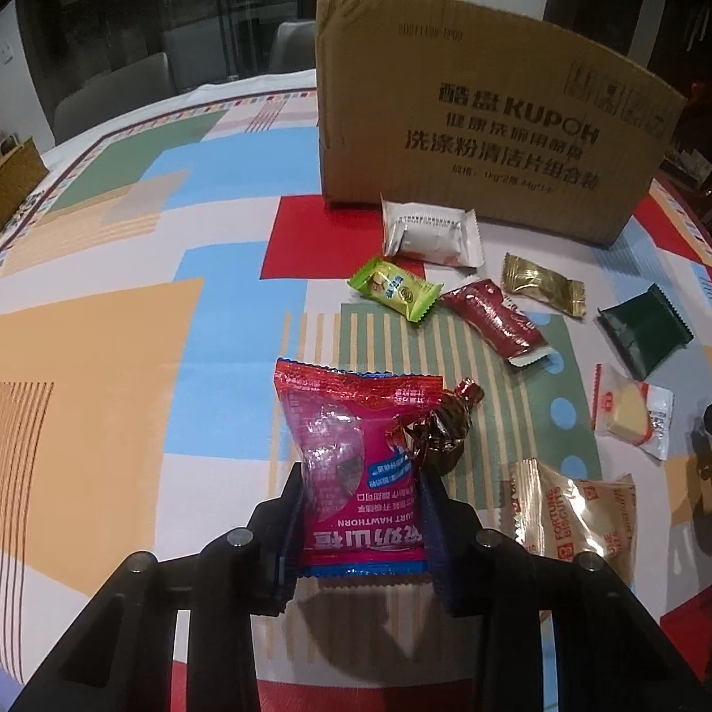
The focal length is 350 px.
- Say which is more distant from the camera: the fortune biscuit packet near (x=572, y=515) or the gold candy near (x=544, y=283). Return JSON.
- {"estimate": "gold candy"}
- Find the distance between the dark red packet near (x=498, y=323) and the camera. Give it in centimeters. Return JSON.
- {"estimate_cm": 16.1}
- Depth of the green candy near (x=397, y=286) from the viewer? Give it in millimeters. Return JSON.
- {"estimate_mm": 171}
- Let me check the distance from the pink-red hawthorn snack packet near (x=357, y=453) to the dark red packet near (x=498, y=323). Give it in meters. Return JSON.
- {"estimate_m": 0.106}
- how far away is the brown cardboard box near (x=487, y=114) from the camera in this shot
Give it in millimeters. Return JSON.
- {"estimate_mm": 143}
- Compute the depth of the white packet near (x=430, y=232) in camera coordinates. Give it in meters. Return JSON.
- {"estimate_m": 0.179}
